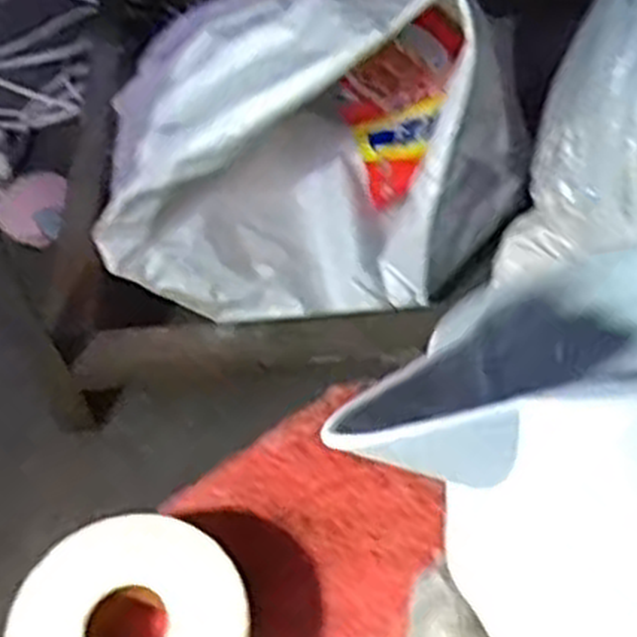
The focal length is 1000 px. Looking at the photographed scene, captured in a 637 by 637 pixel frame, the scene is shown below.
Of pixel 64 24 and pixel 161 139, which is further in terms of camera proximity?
pixel 64 24

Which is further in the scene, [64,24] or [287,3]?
[64,24]

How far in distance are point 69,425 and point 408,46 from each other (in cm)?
48.7

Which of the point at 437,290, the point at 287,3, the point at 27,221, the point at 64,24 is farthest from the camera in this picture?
the point at 64,24

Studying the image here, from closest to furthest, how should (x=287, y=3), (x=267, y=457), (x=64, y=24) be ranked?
(x=267, y=457), (x=287, y=3), (x=64, y=24)

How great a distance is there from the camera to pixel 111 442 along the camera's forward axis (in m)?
0.99

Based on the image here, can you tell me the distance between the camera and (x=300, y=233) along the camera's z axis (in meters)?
1.02

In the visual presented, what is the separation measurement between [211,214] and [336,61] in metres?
0.25

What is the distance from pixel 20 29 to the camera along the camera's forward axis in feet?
4.34

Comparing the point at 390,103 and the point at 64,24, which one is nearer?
the point at 390,103

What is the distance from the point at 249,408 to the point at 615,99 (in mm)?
480

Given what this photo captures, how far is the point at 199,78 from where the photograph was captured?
0.89m

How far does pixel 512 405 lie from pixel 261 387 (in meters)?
0.77

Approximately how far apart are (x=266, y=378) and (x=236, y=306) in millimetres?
73

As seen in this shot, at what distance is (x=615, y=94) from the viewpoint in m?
0.57

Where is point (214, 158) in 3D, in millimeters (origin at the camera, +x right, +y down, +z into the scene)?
(-85, -130, 811)

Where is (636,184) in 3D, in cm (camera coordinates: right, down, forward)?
(17.7, -7.5, 55.2)

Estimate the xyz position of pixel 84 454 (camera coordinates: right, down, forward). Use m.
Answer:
(-0.228, 0.132, 0.977)

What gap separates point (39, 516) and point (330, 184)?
43.8 centimetres

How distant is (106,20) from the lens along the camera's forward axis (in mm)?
1275

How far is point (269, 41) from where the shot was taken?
2.770 feet

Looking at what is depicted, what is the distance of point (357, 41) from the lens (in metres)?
0.77

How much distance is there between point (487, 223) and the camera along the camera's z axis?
970mm
